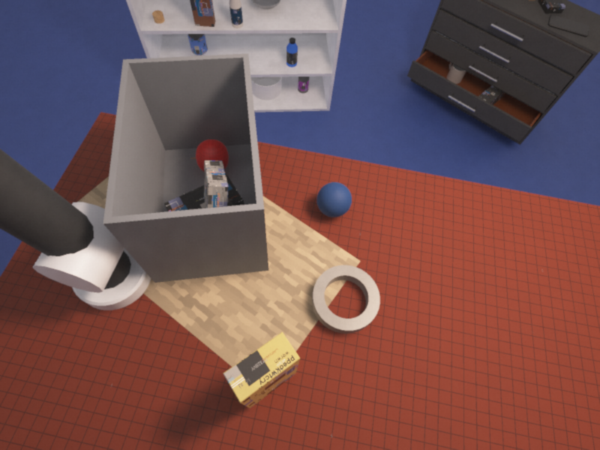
Q: Where along the depth axis is the ball at 334,199, counting from the camera (centimeters)? Number only.
A: 69.1
Q: Can you tell how far the box at 215,184 is from the camera (centimeters)? Number only.
A: 55.2
Q: Tell me if the point at 229,267 is nearer to the camera than 140 centimetres. Return a boolean.
A: True
Q: Is the point at 208,352 farther from the camera than the point at 485,127, or is it the other way around?
A: point at 485,127
